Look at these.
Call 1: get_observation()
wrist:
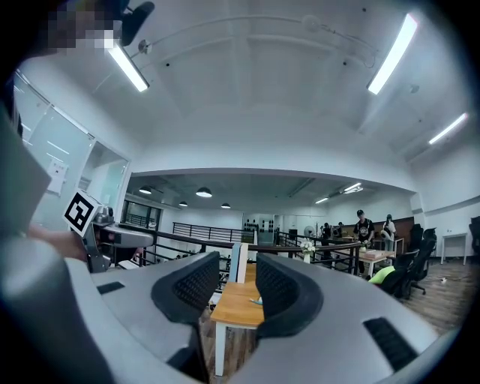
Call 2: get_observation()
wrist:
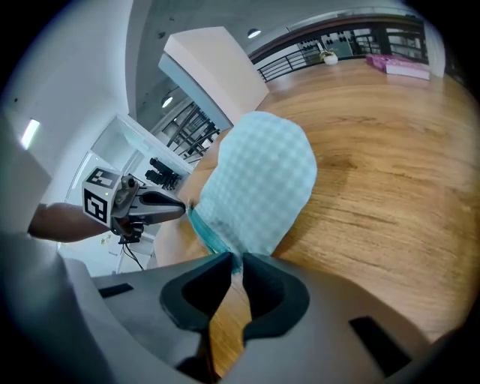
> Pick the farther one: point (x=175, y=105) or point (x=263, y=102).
point (x=175, y=105)
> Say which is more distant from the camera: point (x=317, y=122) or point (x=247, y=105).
point (x=247, y=105)
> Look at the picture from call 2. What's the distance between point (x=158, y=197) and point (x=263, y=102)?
~42 centimetres
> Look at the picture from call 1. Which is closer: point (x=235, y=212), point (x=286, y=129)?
point (x=286, y=129)
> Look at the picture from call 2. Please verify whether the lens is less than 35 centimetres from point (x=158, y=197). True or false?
true
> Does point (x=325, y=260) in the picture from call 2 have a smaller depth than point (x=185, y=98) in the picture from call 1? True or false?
true
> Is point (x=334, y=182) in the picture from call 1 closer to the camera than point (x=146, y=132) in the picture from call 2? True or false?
false
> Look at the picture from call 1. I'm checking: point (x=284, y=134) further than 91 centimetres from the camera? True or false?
true
